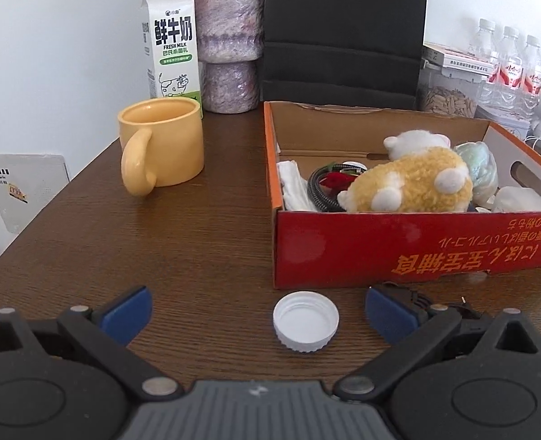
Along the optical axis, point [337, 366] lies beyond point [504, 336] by 12.0 centimetres.
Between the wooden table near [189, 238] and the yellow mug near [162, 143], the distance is 10.9 centimetres.
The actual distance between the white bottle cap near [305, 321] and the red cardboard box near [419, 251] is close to 9.7 centimetres.
